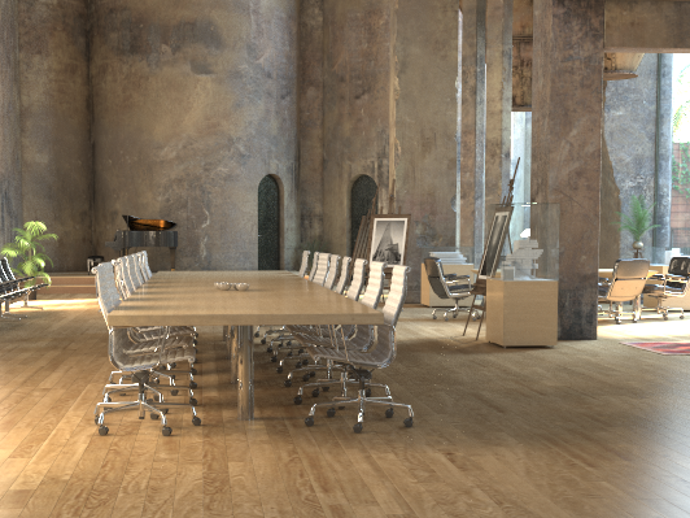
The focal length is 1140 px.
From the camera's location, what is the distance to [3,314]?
16.5 metres

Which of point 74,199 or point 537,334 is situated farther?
point 74,199

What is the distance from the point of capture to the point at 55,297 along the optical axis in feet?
71.0

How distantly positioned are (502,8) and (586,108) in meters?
6.49

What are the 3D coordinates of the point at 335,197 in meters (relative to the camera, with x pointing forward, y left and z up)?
(27.71, 0.24, 1.46)

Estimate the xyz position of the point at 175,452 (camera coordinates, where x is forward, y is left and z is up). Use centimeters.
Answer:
(632, 95, -109)

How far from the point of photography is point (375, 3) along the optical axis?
26825mm

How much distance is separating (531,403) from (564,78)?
19.3 feet

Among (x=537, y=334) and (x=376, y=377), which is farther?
(x=537, y=334)

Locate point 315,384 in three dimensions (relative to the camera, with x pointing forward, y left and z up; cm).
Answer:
(819, 21, -91)

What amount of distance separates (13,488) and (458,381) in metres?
4.84

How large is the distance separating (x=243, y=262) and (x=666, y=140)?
12.4 meters

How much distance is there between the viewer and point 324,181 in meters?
28.2

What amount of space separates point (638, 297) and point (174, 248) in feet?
38.4

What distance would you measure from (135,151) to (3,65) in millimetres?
3751

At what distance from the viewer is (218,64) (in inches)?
1023

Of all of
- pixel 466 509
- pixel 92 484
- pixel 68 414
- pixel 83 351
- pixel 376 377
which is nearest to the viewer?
pixel 466 509

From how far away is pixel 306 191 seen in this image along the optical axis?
2823 cm

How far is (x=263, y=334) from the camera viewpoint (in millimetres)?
13872

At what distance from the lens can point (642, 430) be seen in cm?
713

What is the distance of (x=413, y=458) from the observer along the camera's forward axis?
618 cm

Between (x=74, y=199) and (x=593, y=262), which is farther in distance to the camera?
(x=74, y=199)

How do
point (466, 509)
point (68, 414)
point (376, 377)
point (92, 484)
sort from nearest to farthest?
point (466, 509), point (92, 484), point (68, 414), point (376, 377)
